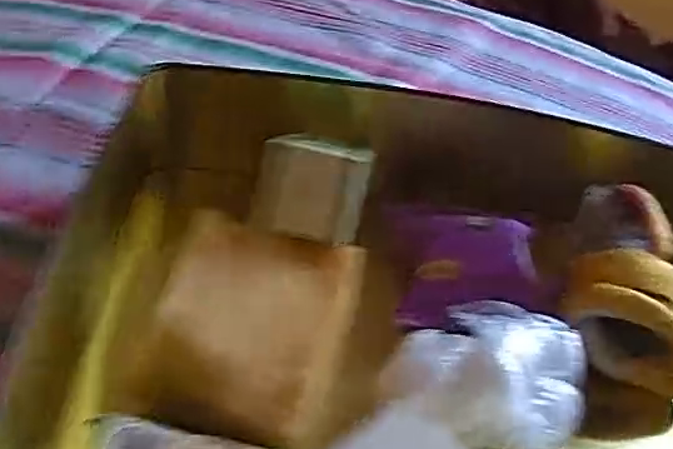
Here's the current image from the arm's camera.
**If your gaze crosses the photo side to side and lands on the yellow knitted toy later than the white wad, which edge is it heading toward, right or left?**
right

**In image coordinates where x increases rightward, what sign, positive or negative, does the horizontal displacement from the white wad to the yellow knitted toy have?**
positive

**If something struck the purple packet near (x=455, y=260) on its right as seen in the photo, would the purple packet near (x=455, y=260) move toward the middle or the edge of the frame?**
the middle

